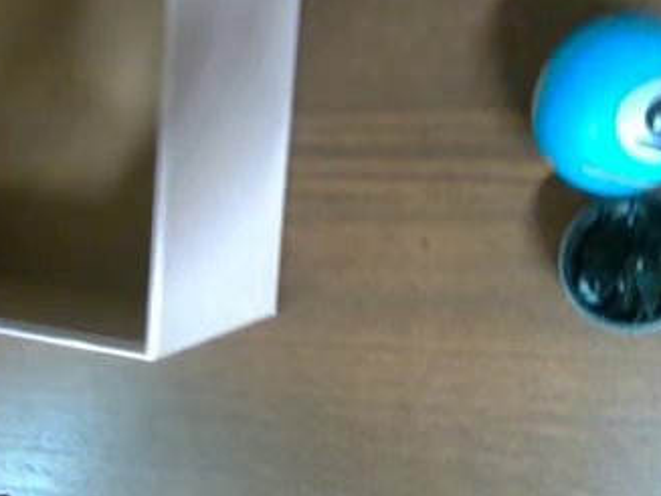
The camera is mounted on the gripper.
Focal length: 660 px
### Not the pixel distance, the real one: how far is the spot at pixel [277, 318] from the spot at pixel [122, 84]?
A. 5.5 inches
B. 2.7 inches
A

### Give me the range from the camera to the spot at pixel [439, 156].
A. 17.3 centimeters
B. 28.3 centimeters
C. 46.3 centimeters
B

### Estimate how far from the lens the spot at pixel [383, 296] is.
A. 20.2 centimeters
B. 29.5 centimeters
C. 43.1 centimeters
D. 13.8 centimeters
B

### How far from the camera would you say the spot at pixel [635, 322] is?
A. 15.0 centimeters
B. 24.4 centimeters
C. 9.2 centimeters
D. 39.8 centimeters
B

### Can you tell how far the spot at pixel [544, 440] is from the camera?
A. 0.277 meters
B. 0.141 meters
A

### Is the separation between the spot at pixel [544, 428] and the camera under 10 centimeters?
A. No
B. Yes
A

